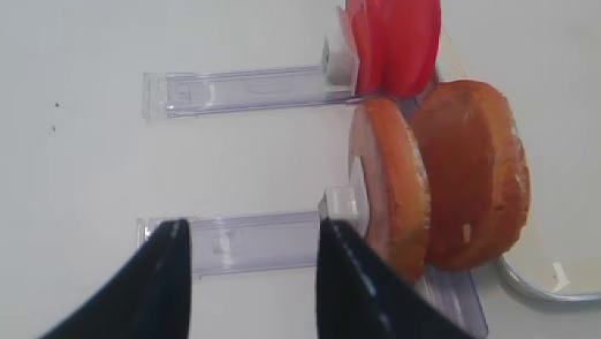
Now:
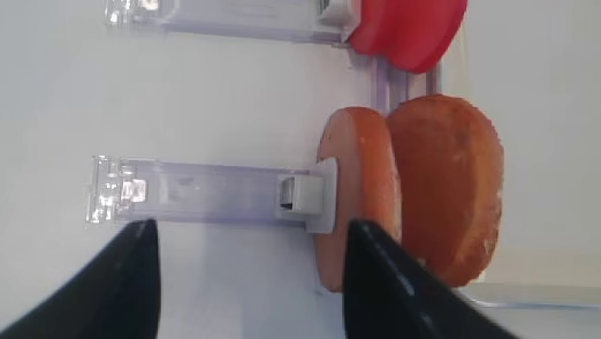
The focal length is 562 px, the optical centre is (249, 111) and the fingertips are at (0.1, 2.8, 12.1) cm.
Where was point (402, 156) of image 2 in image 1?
[423, 144]
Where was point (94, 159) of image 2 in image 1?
[140, 222]
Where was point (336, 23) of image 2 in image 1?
[344, 80]
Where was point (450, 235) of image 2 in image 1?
[482, 183]
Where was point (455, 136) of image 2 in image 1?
[459, 101]
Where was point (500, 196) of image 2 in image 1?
[516, 134]
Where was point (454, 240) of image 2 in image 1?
[486, 185]
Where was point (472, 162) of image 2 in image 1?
[479, 110]
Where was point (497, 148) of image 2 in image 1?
[500, 96]
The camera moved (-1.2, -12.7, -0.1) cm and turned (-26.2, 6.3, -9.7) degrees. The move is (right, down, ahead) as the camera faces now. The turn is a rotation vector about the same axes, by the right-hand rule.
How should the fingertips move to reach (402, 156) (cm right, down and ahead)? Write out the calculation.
In image 1: (423, 144)
Lens distortion: small
With the camera's turn undone = (423, 144) rotated by (26.2, -6.3, 9.7) degrees = (381, -95)
Shift in y = -95 - 156 = -251 px
Pixels from centre = -95 - 111 = -206 px
Depth = (focal length * move down - pixels from centre * move ahead) / shift = (562 * (-12.7) - (-206) * (-0.1)) / (-251) = (-7137.4 - 20.6) / (-251) = -7158 / (-251) = 28.5 cm
Right of the camera = (x - centre x) * depth / focal length = (402 - 249) * 28.5 / 562 = 7.8 cm
Down from the camera = (y - centre y) * depth / focal length = (156 - 111) * 28.5 / 562 = 2.3 cm
Offset = (right, down, depth) - fingertips = (7.8, 2.3, 28.5) - (0.1, 2.8, 12.1) = (7.7, -0.5, 16.4) cm
Would the fingertips close on that exact spot? no
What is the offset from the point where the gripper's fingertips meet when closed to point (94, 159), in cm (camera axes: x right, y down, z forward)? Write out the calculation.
In image 1: (140, 222)
Lens distortion: small
With the camera's turn undone = (140, 222) rotated by (26.2, -6.3, 9.7) degrees = (75, -67)
Shift in y = -67 - 159 = -226 px
Pixels from centre = -67 - 111 = -178 px
Depth = (focal length * move down - pixels from centre * move ahead) / shift = (562 * (-12.7) - (-178) * (-0.1)) / (-226) = (-7137.4 - 17.8) / (-226) = -7155.2 / (-226) = 31.7 cm
Right of the camera = (x - centre x) * depth / focal length = (94 - 249) * 31.7 / 562 = -8.7 cm
Down from the camera = (y - centre y) * depth / focal length = (159 - 111) * 31.7 / 562 = 2.7 cm
Offset = (right, down, depth) - fingertips = (-8.7, 2.7, 31.7) - (0.1, 2.8, 12.1) = (-8.8, -0.1, 19.6) cm
Would the fingertips close on that exact spot? no
